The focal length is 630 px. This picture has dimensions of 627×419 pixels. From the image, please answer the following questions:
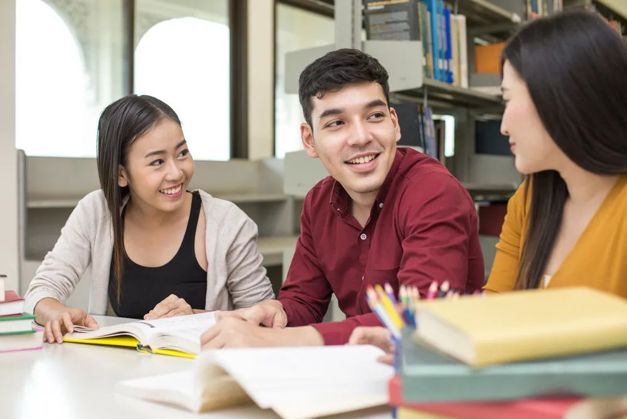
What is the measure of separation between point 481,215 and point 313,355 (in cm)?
292

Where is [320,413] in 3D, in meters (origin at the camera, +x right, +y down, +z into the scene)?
(0.01, 0.20, 0.63)

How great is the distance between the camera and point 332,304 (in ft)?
9.08

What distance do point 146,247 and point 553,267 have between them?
1068 mm

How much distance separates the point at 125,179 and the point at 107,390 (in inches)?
36.1

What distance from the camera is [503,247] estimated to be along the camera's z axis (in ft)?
3.64

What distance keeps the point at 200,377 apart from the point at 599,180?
0.66 metres

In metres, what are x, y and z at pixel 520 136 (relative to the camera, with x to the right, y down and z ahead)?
(0.29, -0.10, 0.89)

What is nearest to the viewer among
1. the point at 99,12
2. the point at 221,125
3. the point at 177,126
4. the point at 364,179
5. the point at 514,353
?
the point at 514,353

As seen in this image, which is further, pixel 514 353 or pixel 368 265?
pixel 368 265

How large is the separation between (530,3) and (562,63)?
3045mm

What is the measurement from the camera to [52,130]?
3729 mm

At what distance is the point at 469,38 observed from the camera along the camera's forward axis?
3682 millimetres

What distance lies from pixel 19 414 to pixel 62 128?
329cm

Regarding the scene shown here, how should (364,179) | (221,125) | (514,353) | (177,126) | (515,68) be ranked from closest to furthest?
(514,353), (515,68), (364,179), (177,126), (221,125)

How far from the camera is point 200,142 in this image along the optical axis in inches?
180

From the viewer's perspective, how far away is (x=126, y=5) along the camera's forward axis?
3957mm

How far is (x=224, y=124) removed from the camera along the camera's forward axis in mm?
4660

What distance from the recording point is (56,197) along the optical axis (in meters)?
3.24

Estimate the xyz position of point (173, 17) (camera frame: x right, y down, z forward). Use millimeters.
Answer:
(-951, -1308, 4324)

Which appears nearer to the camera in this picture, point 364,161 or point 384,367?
point 384,367

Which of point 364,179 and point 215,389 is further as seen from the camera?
point 364,179

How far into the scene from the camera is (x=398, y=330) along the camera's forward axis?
571mm
